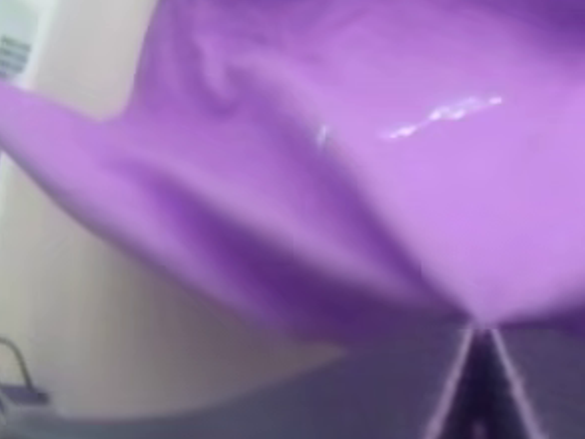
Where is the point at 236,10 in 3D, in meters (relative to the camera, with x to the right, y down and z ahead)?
(-0.048, -0.158, 0.515)

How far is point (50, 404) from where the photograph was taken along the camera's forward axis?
68.4cm

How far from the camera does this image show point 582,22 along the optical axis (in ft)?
1.00

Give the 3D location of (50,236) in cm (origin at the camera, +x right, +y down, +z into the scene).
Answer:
(-27.3, 2.3, 73.5)

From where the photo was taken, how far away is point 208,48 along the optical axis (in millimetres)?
517

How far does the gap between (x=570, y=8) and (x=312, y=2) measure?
19.4cm

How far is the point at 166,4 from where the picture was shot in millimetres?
598

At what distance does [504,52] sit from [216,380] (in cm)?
30.1

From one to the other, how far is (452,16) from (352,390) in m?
0.34

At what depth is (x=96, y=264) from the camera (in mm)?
642

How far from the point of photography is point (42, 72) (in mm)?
857

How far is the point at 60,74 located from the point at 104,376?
0.39 m

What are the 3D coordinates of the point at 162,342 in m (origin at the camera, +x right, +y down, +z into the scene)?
(-0.107, 0.098, 0.540)

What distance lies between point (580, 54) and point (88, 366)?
1.700 ft

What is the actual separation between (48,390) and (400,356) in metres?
0.69

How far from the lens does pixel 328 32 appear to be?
1.410 feet

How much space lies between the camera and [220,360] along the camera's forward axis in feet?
1.58

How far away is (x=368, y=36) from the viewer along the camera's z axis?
1.319 feet
